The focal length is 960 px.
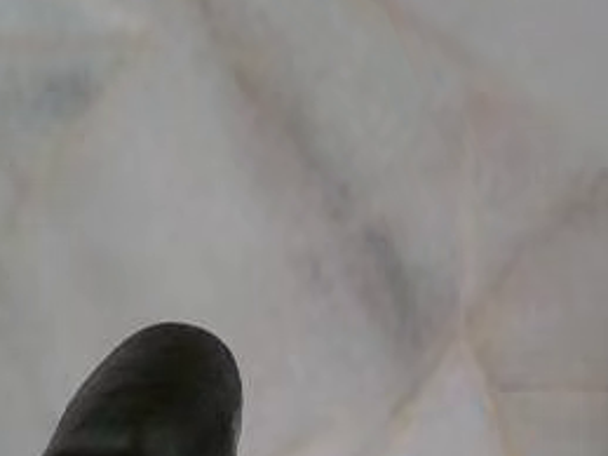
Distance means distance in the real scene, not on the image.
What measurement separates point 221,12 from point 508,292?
27.4 cm

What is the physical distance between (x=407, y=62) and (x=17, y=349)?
0.35 meters

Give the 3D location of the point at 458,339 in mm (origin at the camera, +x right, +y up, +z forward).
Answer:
(104, -75, 637)

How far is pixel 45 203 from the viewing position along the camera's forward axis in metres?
0.72

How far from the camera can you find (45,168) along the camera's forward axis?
0.72 metres

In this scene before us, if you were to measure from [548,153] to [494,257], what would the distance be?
2.99 inches

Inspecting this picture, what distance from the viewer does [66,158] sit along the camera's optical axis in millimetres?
714

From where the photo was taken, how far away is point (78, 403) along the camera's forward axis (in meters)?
0.09

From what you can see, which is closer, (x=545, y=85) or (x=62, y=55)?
(x=545, y=85)

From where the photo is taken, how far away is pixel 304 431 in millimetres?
662

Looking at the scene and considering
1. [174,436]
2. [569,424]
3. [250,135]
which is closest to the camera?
[174,436]

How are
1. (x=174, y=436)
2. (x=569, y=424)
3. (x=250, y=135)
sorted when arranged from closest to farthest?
(x=174, y=436)
(x=569, y=424)
(x=250, y=135)

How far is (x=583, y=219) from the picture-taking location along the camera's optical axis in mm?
621

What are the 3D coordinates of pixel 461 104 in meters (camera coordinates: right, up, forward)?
(0.105, 0.081, 0.644)

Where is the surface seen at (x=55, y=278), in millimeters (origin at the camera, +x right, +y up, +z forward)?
(-179, -38, 714)

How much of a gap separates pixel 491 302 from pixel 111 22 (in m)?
0.33

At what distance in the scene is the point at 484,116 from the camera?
25.18 inches

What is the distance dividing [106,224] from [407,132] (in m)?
0.23

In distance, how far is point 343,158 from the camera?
0.66m

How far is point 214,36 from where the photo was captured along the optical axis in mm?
689

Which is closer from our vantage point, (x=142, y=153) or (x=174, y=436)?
(x=174, y=436)

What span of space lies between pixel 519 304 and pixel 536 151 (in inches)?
3.97

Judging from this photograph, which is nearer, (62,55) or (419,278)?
(419,278)
